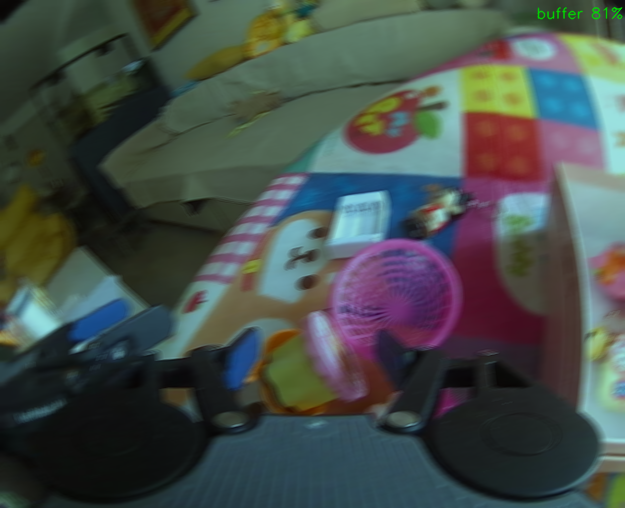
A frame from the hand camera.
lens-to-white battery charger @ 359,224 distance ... 27.3cm
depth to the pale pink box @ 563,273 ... 12.5cm
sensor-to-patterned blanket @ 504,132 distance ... 26.7cm
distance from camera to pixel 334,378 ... 11.2cm
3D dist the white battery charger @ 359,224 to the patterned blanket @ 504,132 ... 21.7cm
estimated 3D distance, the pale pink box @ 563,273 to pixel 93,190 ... 247.4cm
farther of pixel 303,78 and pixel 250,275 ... Pixel 303,78
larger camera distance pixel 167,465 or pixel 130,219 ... Pixel 130,219
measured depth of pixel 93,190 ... 169.3cm
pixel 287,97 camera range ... 124.3cm
